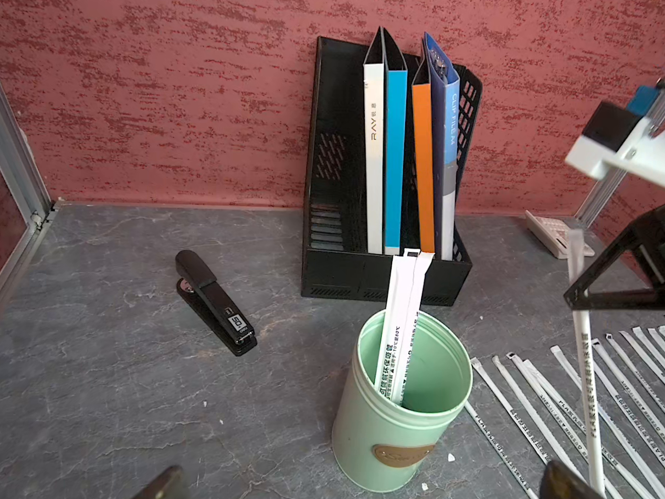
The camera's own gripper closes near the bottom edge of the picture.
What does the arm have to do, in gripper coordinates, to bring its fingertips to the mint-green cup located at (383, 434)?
right by 17 mm, then down by 160 mm, then forward by 152 mm
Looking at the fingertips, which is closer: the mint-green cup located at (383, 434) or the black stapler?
the mint-green cup
